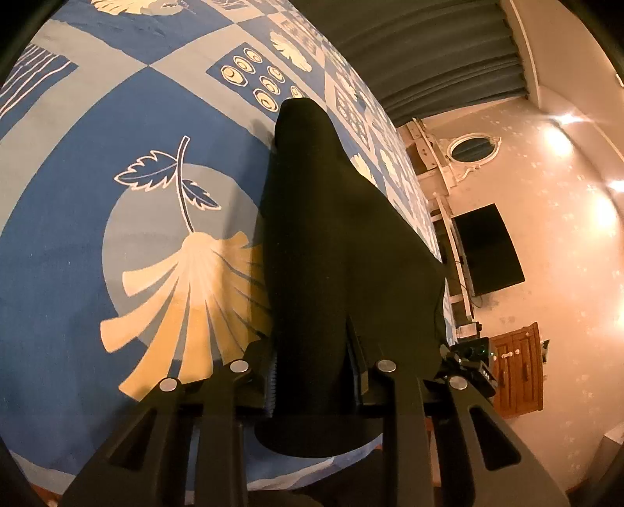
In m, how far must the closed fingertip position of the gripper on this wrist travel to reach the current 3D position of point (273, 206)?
0.07

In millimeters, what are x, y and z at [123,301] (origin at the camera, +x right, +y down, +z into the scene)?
(-76, 17, 72)

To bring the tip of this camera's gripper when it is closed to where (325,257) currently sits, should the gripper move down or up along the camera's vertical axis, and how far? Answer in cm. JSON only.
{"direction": "up", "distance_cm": 3.6}

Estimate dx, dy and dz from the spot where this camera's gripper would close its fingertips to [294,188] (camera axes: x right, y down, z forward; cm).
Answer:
(-1.0, -7.7, 0.5)

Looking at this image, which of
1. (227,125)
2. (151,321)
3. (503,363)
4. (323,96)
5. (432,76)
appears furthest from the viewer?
(432,76)

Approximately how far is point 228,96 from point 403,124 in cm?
330.3

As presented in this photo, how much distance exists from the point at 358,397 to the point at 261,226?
11.8 cm

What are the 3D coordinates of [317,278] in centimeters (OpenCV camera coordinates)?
(0.2, 0.8, 11.0)

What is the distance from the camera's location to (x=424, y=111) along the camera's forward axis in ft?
8.07

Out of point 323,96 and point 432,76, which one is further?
point 432,76

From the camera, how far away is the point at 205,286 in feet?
0.35

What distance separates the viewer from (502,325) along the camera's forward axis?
149.5 cm

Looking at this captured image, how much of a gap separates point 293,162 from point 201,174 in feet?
0.19

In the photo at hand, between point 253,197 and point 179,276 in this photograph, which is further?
point 253,197

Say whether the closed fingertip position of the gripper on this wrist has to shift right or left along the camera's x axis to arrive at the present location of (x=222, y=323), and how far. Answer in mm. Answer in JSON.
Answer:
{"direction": "left", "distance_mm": 44}

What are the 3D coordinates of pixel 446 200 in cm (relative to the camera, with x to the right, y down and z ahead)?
(144.5, -64.2, 223.1)

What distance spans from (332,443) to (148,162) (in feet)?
0.55

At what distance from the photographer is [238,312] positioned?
11.8 centimetres

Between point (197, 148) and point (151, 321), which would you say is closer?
point (151, 321)

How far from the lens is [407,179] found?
2.832 ft

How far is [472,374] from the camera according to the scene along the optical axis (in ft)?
0.76

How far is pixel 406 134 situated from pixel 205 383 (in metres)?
3.19

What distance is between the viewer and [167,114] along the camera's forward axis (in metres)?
0.11

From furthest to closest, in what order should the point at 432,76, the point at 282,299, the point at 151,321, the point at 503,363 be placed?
the point at 432,76, the point at 503,363, the point at 282,299, the point at 151,321

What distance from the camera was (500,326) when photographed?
1.50 metres

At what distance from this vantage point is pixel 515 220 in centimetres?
167.8

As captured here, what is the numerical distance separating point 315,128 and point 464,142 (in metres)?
3.31
